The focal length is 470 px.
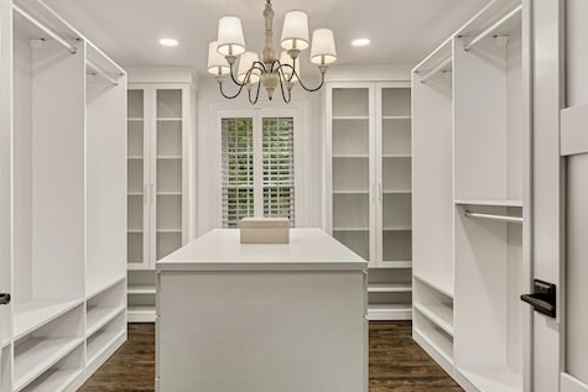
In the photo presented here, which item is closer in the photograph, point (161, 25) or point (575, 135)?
point (575, 135)

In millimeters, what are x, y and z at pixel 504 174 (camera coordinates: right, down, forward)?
(1357, -137, 3109)

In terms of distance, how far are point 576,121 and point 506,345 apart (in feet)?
7.92

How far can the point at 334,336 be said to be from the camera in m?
1.68

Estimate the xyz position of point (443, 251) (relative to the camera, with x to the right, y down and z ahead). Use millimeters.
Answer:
(1263, 470, 4049)

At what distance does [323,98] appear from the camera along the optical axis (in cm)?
485

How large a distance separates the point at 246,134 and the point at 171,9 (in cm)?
197

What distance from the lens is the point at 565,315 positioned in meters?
1.08

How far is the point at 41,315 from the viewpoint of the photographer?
251cm

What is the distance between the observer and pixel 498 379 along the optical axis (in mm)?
2849

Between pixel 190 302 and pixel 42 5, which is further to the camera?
pixel 42 5

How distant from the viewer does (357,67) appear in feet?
15.4

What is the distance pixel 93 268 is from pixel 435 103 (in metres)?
3.15

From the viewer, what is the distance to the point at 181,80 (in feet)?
15.2

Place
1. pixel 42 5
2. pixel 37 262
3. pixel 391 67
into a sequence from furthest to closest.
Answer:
pixel 391 67, pixel 37 262, pixel 42 5

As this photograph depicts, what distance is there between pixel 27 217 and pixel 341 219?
2879 millimetres

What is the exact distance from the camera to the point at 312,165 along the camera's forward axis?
512 centimetres

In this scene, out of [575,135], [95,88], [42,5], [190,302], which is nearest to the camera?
[575,135]

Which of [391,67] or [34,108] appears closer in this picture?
[34,108]

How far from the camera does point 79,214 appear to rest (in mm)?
2966

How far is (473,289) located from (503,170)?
0.80 m

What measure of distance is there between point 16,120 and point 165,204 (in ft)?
6.49

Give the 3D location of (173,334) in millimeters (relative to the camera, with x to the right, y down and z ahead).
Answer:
(-428, 492, 1659)
